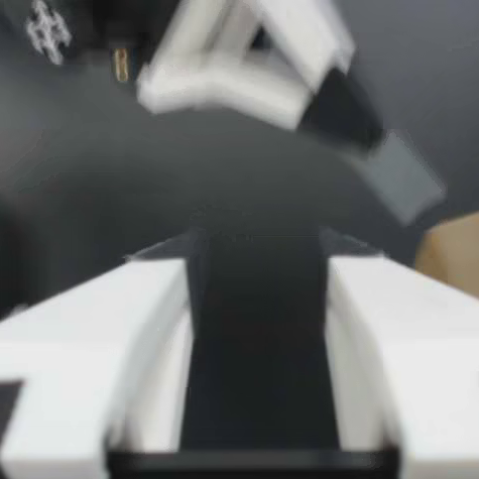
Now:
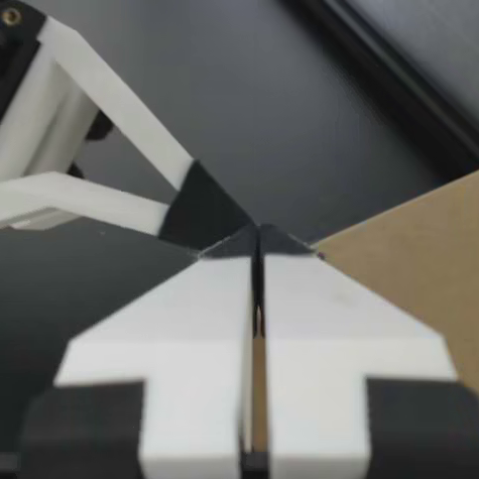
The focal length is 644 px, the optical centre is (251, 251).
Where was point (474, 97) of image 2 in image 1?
out of view
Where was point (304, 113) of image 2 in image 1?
out of view
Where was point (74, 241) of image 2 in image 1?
[278, 155]
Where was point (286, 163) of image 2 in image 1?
[466, 110]
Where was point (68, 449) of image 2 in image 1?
on the gripper
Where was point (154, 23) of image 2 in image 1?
out of view
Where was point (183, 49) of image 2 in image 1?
out of view
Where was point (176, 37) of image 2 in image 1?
out of view
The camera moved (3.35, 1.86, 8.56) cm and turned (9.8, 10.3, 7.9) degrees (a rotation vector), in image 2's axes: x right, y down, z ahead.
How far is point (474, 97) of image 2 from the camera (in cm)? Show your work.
In image 1: out of view, so can't triangulate
Depth by eye ≈ 34.6 cm
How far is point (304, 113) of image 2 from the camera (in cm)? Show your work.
In image 1: out of view, so can't triangulate
Depth by eye ≈ 38.2 cm
